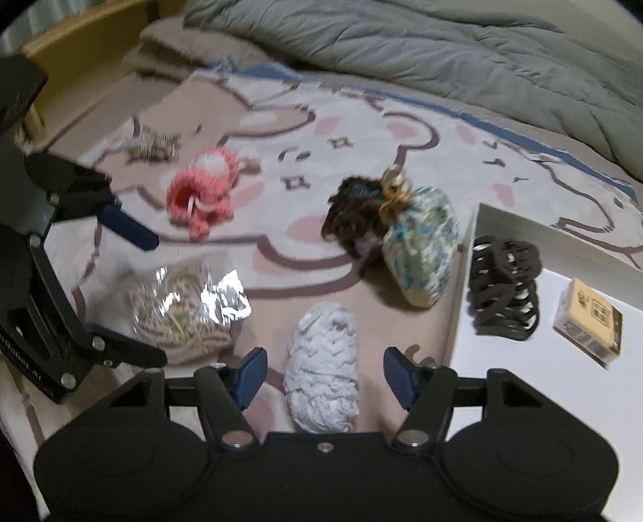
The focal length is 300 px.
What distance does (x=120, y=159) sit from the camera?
38.3cm

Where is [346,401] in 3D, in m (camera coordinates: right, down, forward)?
(0.010, 0.070, 0.160)

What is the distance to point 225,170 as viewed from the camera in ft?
0.99

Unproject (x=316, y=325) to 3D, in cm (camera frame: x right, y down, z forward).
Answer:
(-0.7, 2.9, 18.2)

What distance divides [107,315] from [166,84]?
70.3 cm

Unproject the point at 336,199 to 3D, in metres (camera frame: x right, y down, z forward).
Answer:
(0.007, -0.068, 0.254)

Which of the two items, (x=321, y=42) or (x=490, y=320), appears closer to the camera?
(x=490, y=320)

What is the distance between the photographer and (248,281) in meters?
0.24

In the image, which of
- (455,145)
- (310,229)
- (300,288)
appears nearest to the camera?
(300,288)

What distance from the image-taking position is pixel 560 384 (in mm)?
183

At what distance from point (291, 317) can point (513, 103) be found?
63.8 cm

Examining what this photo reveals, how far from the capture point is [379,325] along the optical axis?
225 millimetres

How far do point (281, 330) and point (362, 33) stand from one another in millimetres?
674

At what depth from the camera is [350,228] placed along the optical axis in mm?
253

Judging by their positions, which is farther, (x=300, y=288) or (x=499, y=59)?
(x=499, y=59)

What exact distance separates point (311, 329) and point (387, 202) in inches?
4.03

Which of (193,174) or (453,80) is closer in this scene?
(193,174)

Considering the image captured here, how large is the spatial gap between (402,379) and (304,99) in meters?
0.48

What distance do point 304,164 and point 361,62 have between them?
41.0 cm

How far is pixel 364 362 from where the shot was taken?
20.8cm

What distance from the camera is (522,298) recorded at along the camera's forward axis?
20.0cm

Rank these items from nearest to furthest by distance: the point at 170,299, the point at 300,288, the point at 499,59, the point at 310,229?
the point at 170,299
the point at 300,288
the point at 310,229
the point at 499,59

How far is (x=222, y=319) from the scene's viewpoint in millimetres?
203
